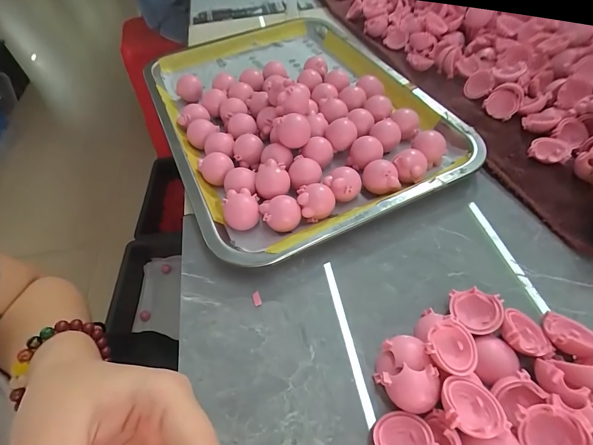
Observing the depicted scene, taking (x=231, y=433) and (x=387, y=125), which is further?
(x=387, y=125)

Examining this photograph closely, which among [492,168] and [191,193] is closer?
[191,193]

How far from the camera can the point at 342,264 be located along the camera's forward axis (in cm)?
24.1

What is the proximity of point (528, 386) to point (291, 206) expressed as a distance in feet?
0.604

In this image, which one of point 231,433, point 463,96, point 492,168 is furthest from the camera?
point 463,96

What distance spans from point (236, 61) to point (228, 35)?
41 millimetres

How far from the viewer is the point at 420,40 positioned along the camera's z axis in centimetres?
38.4

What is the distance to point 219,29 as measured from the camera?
45.9 centimetres

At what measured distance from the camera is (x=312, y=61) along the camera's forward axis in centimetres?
36.9

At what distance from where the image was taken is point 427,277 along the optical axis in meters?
0.229

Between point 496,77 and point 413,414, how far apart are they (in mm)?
343

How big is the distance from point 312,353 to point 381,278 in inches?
2.97

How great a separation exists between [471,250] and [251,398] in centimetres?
19.2

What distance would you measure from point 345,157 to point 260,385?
0.204 metres

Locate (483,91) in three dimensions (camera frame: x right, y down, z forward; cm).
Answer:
(20.5, -14.4, 33.6)

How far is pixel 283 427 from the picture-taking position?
17.8cm

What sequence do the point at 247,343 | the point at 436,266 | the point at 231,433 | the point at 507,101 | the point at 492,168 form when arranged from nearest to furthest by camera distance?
the point at 231,433 → the point at 247,343 → the point at 436,266 → the point at 492,168 → the point at 507,101

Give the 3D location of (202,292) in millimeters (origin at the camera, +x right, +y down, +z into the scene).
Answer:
(-70, 53, 229)

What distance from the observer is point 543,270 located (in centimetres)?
22.7

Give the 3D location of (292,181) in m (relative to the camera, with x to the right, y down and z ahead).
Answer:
(-0.003, -0.035, 0.262)

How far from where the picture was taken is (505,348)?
18.8 cm

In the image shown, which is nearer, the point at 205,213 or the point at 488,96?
the point at 205,213

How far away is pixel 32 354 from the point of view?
0.656 ft
